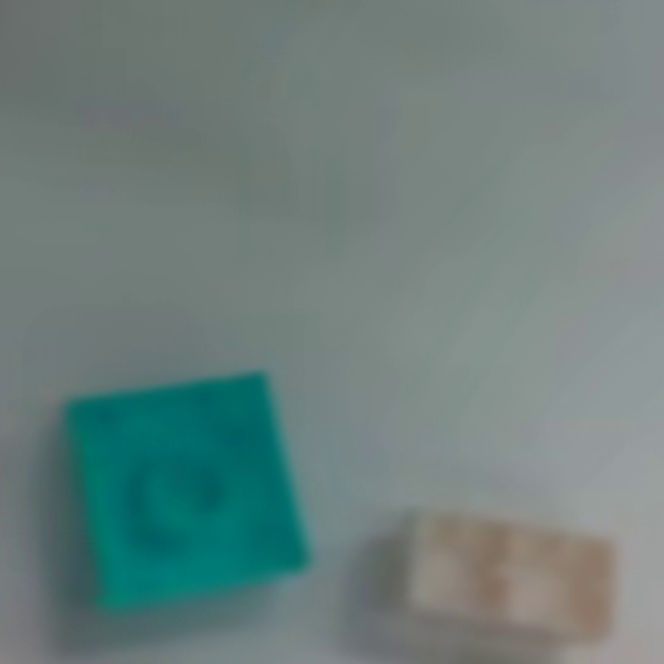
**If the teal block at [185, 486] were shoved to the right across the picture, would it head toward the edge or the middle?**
the middle

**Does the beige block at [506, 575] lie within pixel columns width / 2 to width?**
yes

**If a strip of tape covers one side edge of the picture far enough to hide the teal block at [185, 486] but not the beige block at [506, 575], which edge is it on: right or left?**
left

